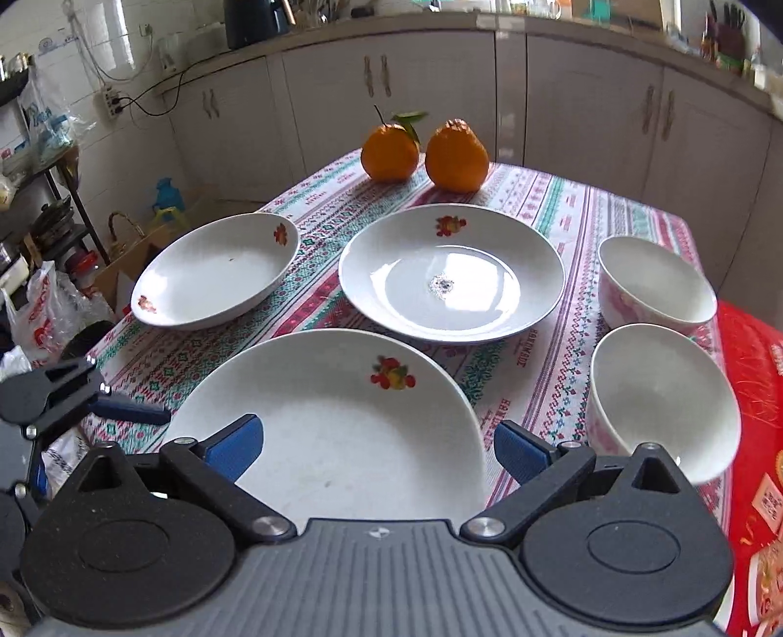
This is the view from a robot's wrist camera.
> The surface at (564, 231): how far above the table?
0 millimeters
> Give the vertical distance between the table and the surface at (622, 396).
15 millimeters
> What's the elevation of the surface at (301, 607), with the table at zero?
148 millimeters
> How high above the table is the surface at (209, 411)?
24 millimeters
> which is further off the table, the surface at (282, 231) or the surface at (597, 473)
the surface at (597, 473)
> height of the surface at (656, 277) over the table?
31 millimeters
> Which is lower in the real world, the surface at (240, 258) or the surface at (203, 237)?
the surface at (240, 258)
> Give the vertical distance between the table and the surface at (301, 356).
24 millimeters
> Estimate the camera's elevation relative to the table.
200 millimeters
